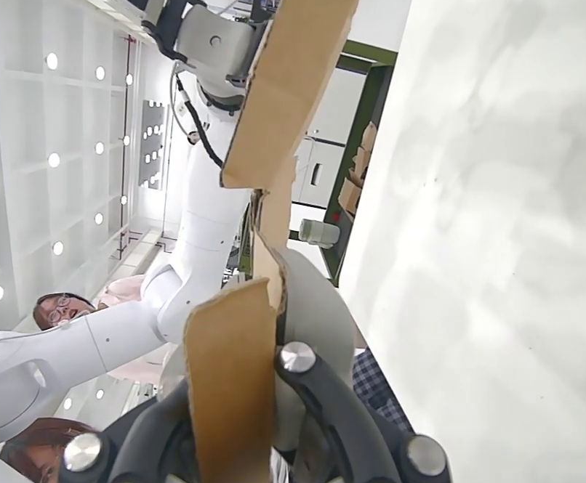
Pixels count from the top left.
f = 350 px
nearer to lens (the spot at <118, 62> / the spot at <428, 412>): The spot at <428, 412>.
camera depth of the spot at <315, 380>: 8.3 centimeters.
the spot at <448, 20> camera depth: 43.5 centimeters.
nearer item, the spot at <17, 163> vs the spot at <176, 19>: The spot at <176, 19>.
